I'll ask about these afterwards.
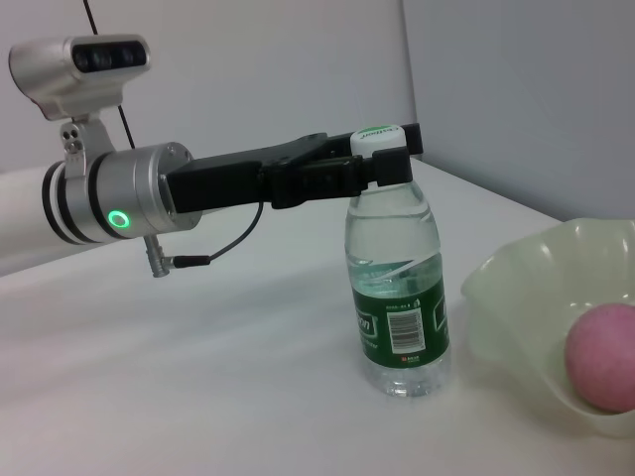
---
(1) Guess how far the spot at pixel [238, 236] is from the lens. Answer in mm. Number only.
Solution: 699
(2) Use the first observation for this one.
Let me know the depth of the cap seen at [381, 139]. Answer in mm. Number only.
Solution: 342
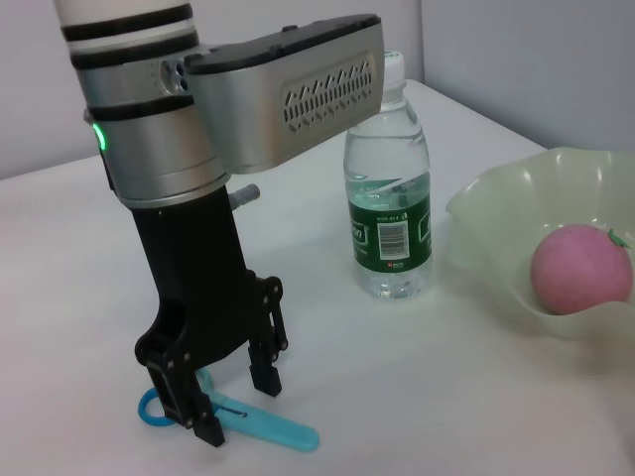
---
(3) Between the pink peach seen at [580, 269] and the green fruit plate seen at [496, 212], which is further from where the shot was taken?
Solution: green fruit plate
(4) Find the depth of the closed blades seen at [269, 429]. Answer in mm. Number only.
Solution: 365
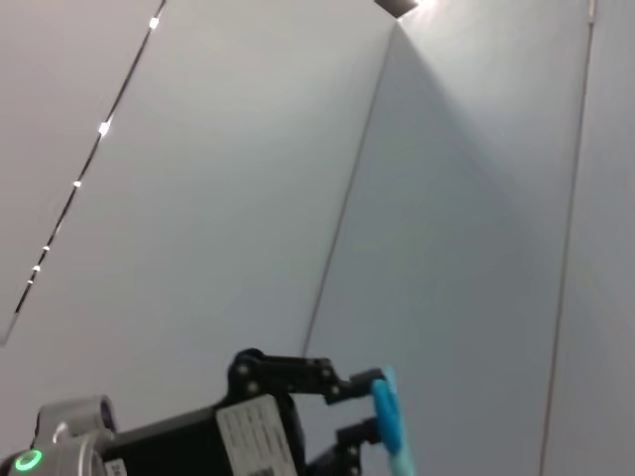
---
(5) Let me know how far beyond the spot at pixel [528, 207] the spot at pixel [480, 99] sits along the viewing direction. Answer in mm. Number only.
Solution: 149
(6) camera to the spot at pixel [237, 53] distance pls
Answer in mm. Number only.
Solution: 908
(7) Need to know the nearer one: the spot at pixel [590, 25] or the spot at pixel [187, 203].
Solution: spot at pixel [590, 25]
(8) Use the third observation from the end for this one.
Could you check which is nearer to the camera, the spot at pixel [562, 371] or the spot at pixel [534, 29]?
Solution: spot at pixel [562, 371]
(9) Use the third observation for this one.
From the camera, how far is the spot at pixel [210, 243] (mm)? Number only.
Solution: 849
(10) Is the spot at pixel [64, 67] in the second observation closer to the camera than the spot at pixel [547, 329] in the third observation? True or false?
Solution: False.
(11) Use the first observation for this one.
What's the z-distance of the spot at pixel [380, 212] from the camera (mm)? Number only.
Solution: 359
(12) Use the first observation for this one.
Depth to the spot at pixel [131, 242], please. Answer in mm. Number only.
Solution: 737
